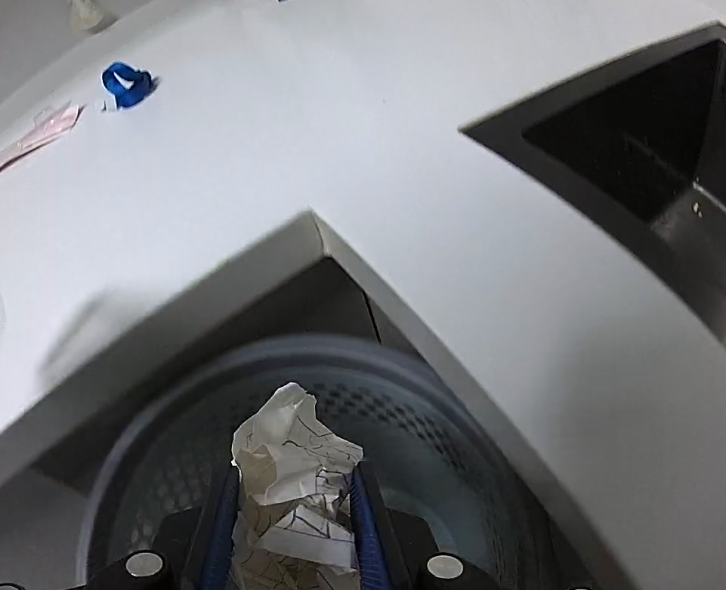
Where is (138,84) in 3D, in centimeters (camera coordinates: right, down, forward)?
(-20.3, -21.2, 37.7)

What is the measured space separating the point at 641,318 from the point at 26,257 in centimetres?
37.7

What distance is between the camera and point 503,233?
0.200 meters

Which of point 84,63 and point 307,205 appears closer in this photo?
point 307,205

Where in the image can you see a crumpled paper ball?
(298, 498)

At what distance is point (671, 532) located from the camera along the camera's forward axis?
11.5 cm

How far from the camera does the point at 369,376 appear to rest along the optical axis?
255 mm

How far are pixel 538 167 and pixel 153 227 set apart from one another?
8.48 inches

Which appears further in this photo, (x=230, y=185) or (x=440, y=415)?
(x=230, y=185)

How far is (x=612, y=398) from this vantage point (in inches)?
5.80

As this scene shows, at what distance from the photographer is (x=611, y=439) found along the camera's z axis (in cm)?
13.9

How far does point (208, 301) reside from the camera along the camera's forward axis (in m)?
0.231

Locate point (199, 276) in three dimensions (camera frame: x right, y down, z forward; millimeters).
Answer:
(-80, -10, 220)

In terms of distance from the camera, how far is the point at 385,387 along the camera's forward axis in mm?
254

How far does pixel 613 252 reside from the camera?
7.23 inches

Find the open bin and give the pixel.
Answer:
[441,455]

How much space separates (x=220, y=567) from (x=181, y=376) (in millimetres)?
204

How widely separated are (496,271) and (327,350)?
10.8 centimetres

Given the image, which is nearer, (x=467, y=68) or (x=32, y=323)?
(x=32, y=323)
